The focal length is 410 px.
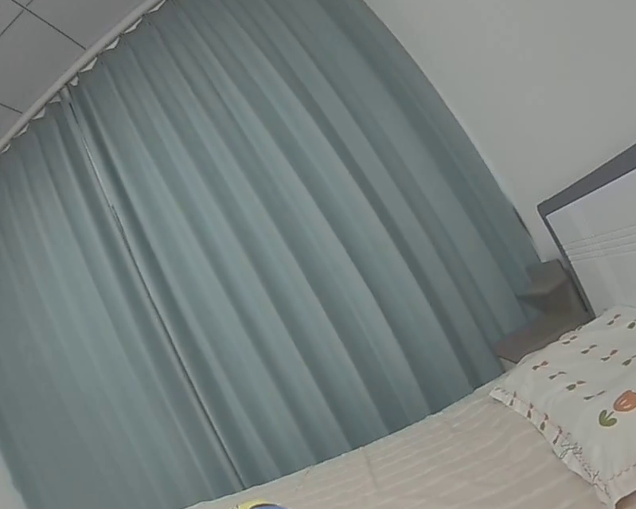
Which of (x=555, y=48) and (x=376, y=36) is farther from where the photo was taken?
(x=376, y=36)

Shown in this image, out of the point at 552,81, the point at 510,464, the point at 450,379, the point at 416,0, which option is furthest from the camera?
the point at 450,379

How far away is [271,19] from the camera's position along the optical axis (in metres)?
1.965

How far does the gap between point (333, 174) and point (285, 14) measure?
890 millimetres

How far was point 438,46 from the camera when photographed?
1462 mm

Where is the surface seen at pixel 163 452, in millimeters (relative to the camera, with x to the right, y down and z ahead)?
(-766, 1008, 1839)

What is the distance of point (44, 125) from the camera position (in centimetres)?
219.8

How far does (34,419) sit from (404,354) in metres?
2.218

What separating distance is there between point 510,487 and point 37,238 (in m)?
2.571

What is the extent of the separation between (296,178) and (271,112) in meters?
0.353

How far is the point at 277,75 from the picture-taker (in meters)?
1.932

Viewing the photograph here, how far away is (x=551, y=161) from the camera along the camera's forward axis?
3.806 feet

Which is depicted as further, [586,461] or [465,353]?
[465,353]

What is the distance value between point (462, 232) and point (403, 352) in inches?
22.07

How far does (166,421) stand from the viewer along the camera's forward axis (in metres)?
1.852

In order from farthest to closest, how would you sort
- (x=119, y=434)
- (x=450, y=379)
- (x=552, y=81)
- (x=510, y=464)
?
(x=119, y=434)
(x=450, y=379)
(x=552, y=81)
(x=510, y=464)

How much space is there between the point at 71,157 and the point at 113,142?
0.317m

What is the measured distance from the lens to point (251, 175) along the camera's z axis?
6.264 feet

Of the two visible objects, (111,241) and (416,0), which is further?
(111,241)

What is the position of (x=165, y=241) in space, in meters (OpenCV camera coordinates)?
(-0.754, -0.073, 1.958)

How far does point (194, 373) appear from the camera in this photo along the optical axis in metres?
1.867

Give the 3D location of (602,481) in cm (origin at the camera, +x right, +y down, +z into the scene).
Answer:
(44.3, 31.9, 51.2)

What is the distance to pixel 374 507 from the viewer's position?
894 millimetres
